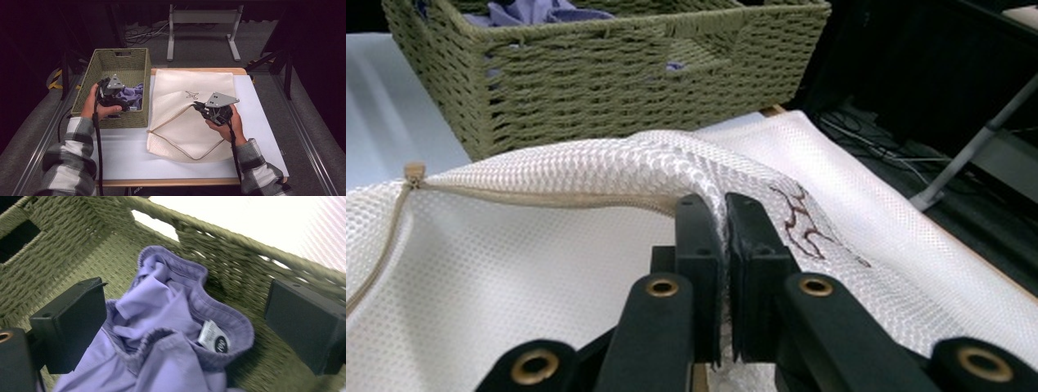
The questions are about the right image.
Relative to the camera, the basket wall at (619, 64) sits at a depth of 28.1 centimeters.
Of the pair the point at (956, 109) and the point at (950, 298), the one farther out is the point at (956, 109).
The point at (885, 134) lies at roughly 199.4 centimeters from the camera.
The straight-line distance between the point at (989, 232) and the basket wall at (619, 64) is 185.3 centimeters.
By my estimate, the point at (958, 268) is 34.3 centimeters from the camera.
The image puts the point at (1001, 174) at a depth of 145.3 centimeters.
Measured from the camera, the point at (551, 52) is 23.9 centimeters away.
